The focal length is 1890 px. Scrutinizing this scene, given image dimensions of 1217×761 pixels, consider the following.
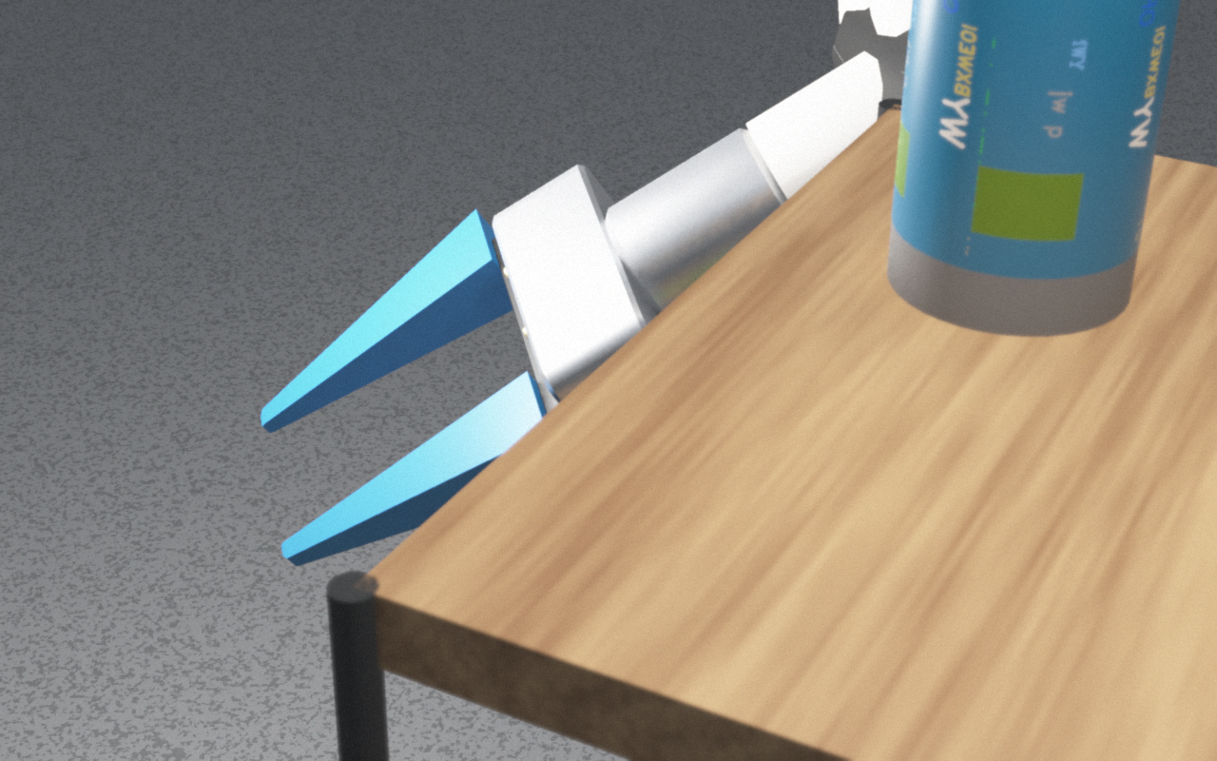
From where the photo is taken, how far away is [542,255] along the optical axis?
0.69 m

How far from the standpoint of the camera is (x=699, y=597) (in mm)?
349

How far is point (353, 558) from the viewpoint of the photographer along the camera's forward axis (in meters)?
1.18

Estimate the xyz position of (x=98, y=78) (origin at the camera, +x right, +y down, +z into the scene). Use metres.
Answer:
(-0.514, -0.304, 1.903)

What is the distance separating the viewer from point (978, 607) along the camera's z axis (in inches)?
13.67

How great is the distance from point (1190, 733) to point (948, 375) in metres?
0.12

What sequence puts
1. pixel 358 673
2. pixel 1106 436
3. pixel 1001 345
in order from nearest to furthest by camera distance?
pixel 358 673 → pixel 1106 436 → pixel 1001 345

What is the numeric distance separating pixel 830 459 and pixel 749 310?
68 millimetres

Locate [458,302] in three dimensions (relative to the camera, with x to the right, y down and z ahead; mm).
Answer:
(-57, -30, 720)

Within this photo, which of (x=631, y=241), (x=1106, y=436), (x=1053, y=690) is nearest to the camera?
(x=1053, y=690)

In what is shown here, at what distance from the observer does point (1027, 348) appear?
435 mm

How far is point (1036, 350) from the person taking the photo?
43.4 cm

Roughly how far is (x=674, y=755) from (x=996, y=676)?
2.28 inches

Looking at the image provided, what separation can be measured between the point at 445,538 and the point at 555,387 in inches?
11.29

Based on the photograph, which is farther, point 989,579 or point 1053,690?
point 989,579

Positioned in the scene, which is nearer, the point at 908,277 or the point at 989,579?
the point at 989,579

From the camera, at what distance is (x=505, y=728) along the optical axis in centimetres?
103.9

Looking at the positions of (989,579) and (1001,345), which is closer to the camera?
(989,579)

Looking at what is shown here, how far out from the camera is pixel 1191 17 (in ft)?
6.93

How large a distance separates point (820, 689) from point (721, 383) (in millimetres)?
107

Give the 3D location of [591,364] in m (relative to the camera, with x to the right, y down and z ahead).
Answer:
(-0.006, -0.005, 0.647)

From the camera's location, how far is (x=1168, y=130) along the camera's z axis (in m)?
1.82

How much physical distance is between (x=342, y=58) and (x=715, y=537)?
166.5cm
